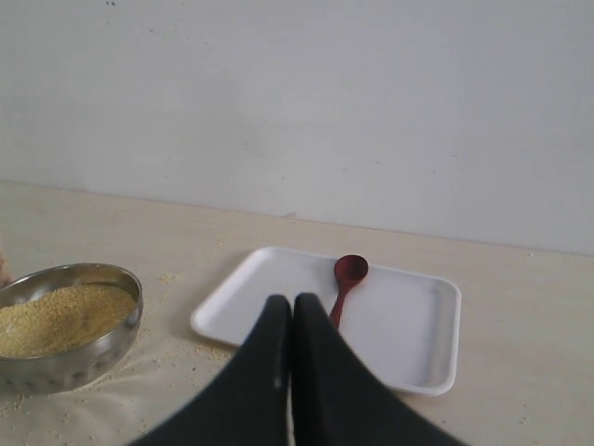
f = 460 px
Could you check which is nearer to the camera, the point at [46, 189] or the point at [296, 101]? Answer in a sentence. In the depth comparison of the point at [46, 189] and the point at [296, 101], the closer one is the point at [296, 101].
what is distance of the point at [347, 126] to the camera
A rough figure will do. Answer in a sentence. Looking through the camera, the point at [347, 126] is about 65 centimeters away.
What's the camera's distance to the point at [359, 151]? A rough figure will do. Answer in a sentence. The photo places the point at [359, 151] at a depth of 66 centimeters.
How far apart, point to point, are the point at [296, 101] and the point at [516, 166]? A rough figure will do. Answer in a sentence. The distance separating the point at [296, 101] and the point at [516, 166] is roughly 31 centimeters.
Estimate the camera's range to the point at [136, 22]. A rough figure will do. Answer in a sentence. The distance between the lens and the point at [136, 22] is 68 centimeters.
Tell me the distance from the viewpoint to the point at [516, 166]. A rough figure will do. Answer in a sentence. The distance from the camera to the point at [516, 166] comes out to 61 centimeters.
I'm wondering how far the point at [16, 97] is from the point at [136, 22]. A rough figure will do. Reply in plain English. Straight-line distance, the point at [136, 22] to the point at [16, 97]: 30 centimeters.
